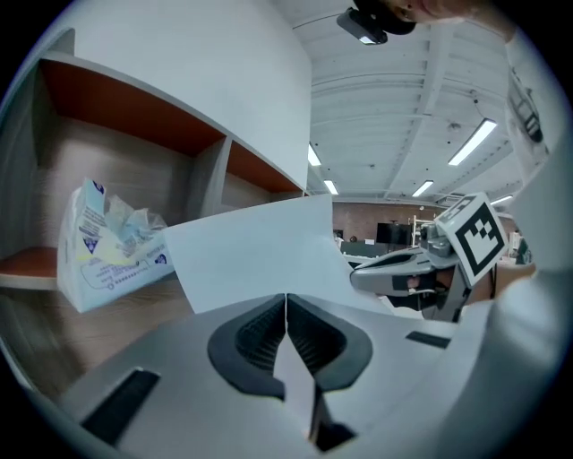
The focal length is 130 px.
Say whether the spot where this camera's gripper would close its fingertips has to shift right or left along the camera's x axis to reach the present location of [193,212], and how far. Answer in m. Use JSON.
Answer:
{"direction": "left", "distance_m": 0.173}

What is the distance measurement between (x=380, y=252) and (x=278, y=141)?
255.9 centimetres

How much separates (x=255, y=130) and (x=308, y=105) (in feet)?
2.44

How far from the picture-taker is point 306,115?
76.6cm

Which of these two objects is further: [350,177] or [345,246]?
[350,177]

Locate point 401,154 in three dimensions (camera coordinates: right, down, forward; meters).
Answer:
(2.394, -1.538, 2.091)

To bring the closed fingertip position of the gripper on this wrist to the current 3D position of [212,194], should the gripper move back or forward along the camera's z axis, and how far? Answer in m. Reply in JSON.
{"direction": "forward", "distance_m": 0.076}

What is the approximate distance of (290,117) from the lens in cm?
59.0

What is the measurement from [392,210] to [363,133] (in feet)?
11.37

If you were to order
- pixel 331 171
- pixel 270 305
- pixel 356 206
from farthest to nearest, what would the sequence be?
1. pixel 356 206
2. pixel 331 171
3. pixel 270 305

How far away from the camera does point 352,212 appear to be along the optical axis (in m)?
4.73

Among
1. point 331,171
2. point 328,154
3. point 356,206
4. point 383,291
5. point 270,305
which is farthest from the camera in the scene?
point 356,206

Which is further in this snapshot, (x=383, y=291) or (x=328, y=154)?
(x=328, y=154)

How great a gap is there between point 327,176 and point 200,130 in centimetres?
418.0

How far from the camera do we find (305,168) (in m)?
0.80

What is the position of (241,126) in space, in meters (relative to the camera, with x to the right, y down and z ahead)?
(-0.140, -0.316, 0.350)

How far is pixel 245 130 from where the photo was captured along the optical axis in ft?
1.20

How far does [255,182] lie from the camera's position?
40.9 centimetres

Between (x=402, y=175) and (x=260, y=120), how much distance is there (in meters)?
3.85

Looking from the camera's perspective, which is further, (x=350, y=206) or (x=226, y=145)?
(x=350, y=206)

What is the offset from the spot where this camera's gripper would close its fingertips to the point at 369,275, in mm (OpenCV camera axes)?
(93, 4, 34)

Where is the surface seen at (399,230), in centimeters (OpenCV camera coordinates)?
(365.4, 7.7, 360.5)

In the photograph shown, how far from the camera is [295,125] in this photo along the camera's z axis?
0.64 meters

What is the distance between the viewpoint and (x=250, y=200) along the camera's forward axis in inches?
16.63

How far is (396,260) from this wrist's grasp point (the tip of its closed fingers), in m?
0.15

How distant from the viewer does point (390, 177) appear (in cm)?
306.3

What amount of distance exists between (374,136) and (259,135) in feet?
8.40
